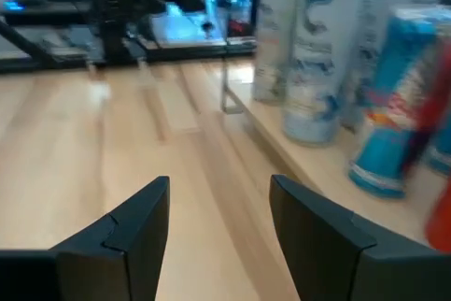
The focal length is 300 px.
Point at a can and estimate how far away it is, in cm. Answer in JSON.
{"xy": [434, 37], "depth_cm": 17.8}
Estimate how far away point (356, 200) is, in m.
0.241
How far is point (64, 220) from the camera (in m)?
0.283
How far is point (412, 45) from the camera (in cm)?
18.5
